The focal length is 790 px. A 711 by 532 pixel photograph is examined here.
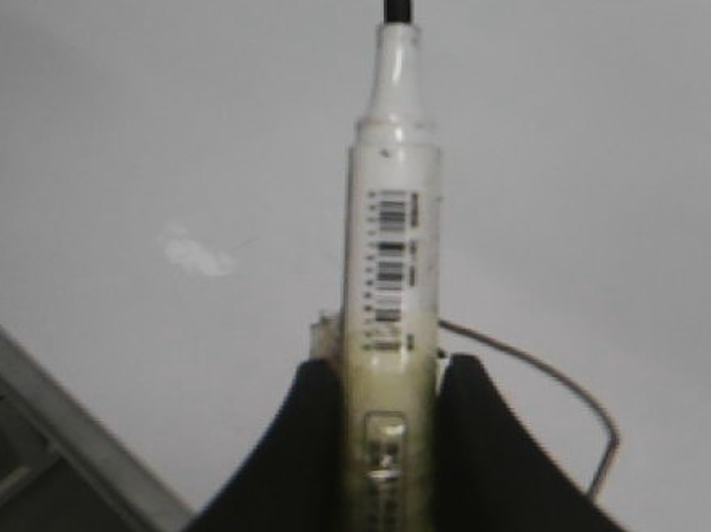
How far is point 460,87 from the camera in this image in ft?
1.21

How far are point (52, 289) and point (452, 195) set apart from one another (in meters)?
0.24

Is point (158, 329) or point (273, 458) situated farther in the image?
point (158, 329)

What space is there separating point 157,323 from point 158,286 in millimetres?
19

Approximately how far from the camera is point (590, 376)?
33.0 cm

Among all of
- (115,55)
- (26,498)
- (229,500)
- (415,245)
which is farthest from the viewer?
(26,498)

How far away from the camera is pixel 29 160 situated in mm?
475

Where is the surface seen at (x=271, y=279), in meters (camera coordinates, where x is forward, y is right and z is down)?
(0.399, -0.042, 0.007)

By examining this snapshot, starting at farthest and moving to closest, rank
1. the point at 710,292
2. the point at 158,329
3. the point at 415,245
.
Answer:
1. the point at 158,329
2. the point at 710,292
3. the point at 415,245

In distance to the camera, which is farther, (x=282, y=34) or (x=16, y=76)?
(x=16, y=76)

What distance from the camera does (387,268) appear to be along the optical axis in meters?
0.10

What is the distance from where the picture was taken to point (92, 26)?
471mm

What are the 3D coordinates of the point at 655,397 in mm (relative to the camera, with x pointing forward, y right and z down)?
(319, 121, 53)

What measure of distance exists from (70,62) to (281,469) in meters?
0.44

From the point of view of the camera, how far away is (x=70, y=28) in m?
0.48

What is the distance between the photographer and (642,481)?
1.044 feet

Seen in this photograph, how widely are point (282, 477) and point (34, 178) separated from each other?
0.43m

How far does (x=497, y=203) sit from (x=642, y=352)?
0.291ft

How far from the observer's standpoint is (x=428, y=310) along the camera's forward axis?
106 millimetres

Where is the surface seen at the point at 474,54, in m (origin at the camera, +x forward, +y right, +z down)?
(0.368, 0.057, -0.101)

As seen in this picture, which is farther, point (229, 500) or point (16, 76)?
point (16, 76)

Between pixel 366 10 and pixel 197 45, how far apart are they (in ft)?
0.34

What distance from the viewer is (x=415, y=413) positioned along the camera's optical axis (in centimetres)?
10.3
